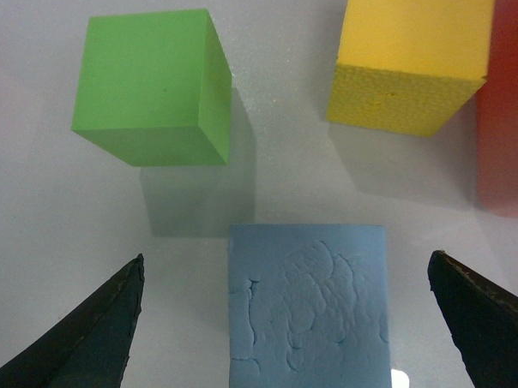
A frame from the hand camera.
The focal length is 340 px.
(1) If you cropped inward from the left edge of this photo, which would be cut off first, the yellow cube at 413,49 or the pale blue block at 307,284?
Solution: the pale blue block
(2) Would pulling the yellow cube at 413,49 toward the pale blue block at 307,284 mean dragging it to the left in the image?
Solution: yes
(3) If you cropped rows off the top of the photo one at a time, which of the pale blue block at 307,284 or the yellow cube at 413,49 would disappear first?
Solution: the yellow cube
